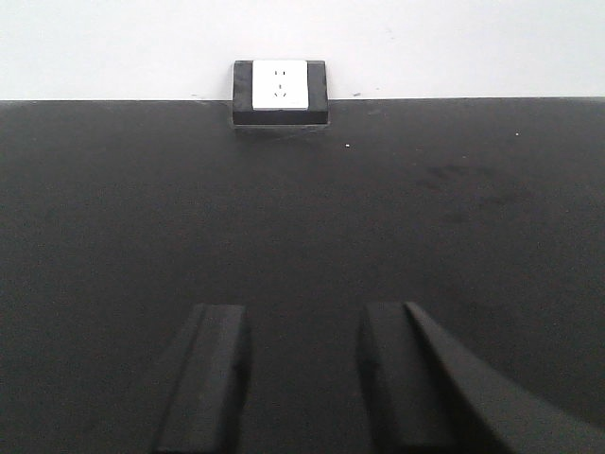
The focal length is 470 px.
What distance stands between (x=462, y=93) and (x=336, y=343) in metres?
0.558

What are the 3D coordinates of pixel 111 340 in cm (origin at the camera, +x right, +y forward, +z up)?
(-16.5, 40.5, -11.2)

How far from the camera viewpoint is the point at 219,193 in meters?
0.578

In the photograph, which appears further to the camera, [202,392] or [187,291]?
[187,291]

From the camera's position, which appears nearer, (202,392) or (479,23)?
(202,392)

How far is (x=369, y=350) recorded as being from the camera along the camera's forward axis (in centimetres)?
10.1

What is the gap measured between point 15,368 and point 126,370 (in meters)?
0.089

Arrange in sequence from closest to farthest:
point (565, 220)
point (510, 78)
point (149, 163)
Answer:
point (565, 220)
point (149, 163)
point (510, 78)

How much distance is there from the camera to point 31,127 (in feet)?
2.294

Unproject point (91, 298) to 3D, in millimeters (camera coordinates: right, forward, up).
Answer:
(-199, 442, -82)

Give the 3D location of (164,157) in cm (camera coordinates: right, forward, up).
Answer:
(-18.9, 64.0, 7.3)

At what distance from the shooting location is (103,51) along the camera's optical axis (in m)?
0.727

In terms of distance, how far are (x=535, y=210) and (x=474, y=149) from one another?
0.142 meters

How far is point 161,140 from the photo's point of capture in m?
0.676

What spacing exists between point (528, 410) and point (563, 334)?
40.5 centimetres

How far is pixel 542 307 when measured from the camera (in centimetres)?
44.2

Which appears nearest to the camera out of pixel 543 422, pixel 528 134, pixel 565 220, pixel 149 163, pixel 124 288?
pixel 543 422

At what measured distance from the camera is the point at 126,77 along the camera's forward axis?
754 millimetres

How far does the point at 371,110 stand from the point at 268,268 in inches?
15.39

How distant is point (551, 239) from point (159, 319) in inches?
16.50

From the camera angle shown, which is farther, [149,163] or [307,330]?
[149,163]

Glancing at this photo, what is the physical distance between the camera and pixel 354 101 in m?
0.787

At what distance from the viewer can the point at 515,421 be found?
0.228ft
